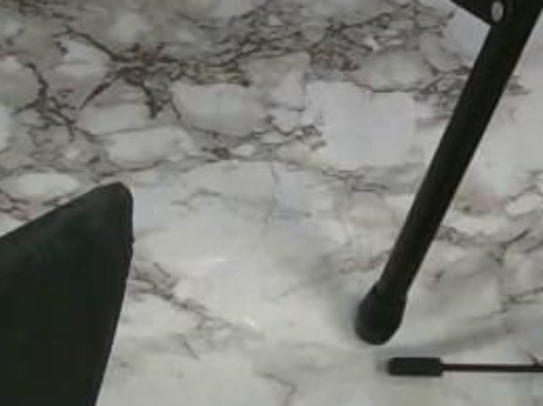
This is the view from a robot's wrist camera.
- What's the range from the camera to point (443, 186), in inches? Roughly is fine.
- 11 in
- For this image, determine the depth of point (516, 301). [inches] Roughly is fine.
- 15 in
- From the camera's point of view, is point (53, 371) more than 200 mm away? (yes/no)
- no
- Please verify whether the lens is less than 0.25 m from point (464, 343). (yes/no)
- no
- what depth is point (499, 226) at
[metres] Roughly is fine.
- 0.39 m
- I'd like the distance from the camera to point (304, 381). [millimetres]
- 342 mm
